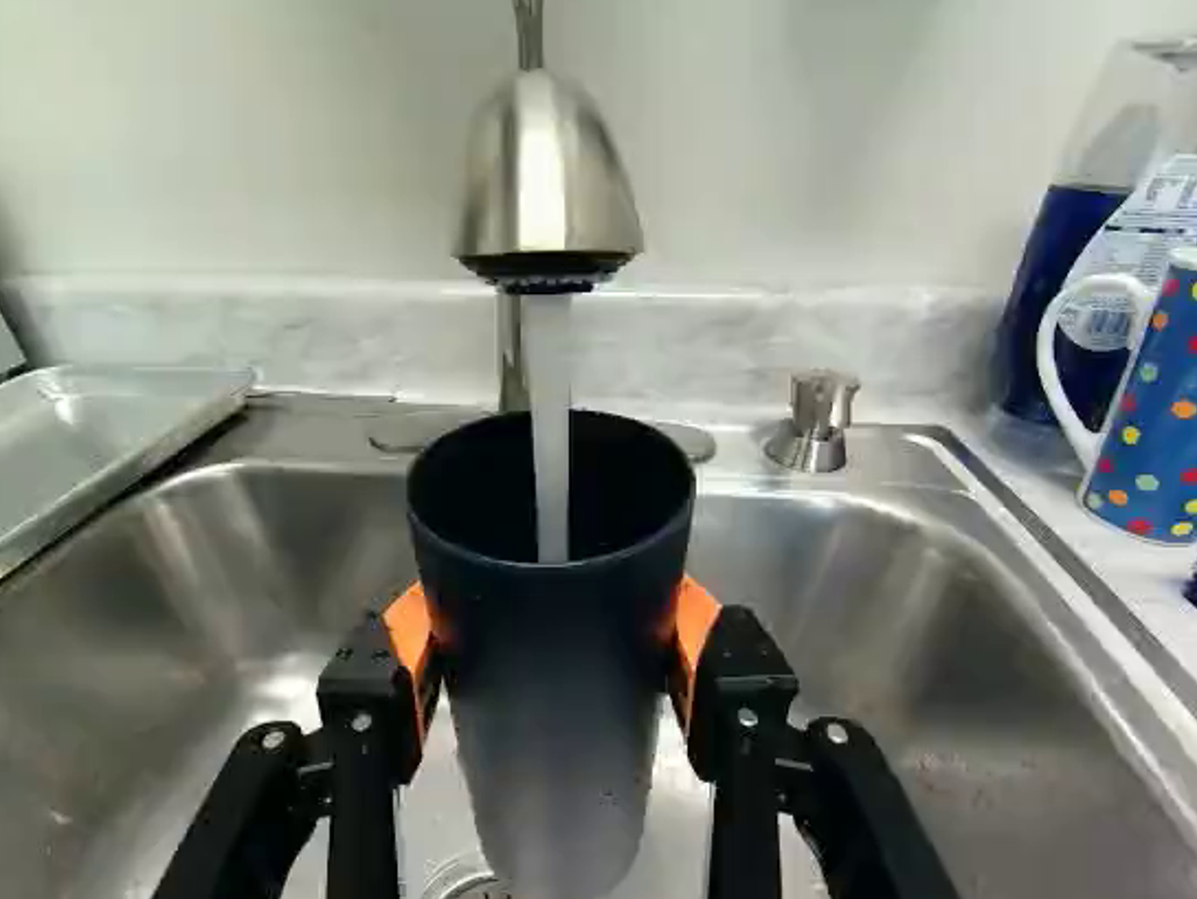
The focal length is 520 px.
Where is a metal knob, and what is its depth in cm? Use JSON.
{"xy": [815, 425], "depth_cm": 34.9}
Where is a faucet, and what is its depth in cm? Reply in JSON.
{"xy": [550, 176], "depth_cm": 11.9}
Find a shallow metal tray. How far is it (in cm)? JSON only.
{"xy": [36, 484], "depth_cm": 35.9}
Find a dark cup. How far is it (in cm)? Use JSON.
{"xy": [554, 713], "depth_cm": 12.1}
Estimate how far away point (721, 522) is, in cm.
35.1
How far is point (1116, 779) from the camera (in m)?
0.195
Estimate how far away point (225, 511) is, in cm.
38.8
